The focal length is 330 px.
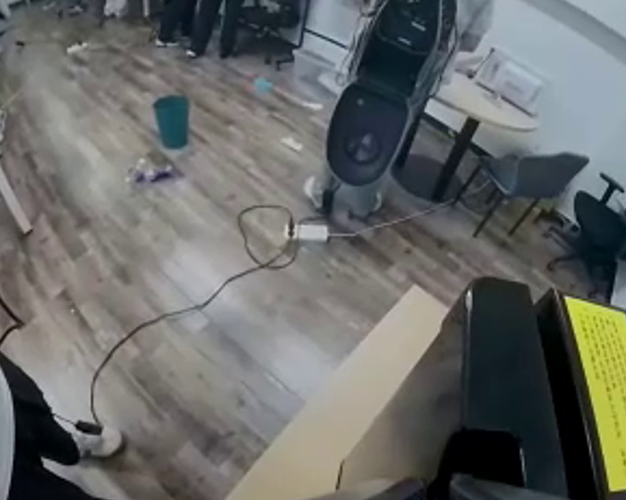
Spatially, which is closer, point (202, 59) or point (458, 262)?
point (458, 262)

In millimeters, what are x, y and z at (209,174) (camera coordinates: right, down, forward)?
(-638, -461, 2132)

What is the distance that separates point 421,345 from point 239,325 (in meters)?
1.01

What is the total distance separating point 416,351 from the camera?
610 mm

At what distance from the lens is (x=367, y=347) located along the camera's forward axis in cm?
61.4

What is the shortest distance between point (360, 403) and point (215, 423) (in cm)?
87.7

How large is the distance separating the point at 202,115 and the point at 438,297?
2187 millimetres

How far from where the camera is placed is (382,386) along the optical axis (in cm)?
55.8

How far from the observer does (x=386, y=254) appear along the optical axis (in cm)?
180.0

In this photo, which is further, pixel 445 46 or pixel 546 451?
pixel 445 46

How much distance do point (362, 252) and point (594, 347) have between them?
1711 mm

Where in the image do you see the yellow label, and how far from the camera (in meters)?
(618,395), 0.077 meters

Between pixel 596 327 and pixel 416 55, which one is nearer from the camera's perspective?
pixel 596 327

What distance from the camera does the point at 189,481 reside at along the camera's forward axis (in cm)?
103.7

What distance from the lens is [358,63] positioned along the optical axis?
125.7 cm

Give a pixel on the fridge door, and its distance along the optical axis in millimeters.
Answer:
[507, 369], 90 millimeters

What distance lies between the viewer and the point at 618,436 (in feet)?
0.22

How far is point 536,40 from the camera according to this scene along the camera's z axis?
6.163 ft

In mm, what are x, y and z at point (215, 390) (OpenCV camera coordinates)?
(-406, 526, 1269)
